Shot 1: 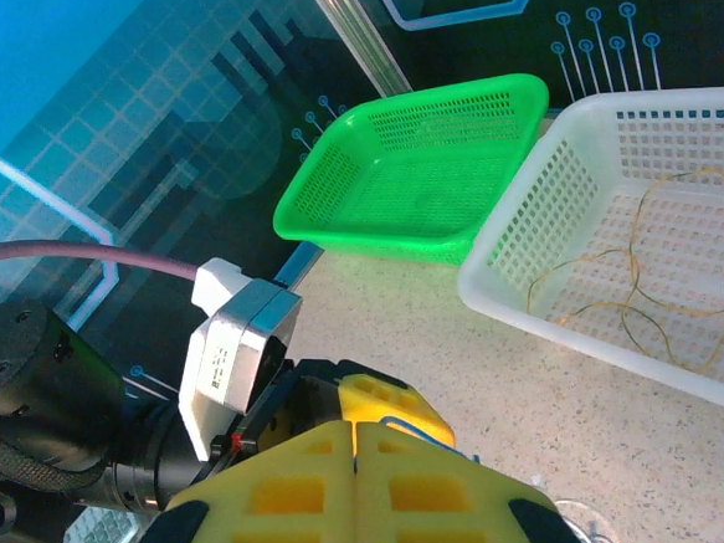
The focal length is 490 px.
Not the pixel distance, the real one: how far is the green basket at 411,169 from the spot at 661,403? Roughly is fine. about 48 centimeters
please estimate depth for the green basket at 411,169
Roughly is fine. about 76 centimeters
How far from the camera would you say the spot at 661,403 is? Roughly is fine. about 41 centimeters
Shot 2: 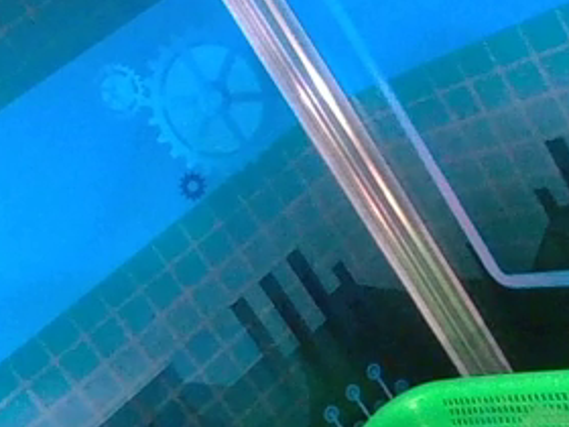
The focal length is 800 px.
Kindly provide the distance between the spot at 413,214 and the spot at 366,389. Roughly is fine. about 20 centimeters
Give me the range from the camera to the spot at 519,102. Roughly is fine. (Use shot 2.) about 75 centimeters
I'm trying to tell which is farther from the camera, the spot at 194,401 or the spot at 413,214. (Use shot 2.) the spot at 413,214
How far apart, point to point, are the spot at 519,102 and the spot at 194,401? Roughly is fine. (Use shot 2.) about 41 centimeters
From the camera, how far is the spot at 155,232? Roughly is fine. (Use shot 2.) about 80 centimeters
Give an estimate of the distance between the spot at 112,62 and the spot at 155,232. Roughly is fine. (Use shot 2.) about 18 centimeters
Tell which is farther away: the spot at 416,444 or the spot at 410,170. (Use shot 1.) the spot at 410,170
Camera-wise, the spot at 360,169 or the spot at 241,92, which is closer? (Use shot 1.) the spot at 241,92
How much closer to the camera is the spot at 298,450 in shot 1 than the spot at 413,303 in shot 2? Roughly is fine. 88 centimeters
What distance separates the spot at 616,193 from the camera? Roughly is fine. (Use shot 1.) about 53 centimeters
